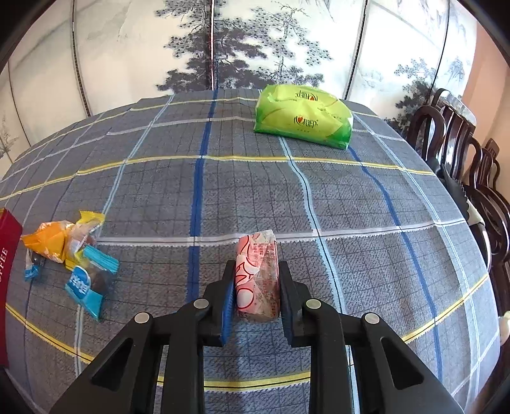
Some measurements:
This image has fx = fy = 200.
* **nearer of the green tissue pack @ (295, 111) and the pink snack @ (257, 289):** pink snack
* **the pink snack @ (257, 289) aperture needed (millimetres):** 23
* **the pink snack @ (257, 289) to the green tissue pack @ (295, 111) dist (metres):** 0.221
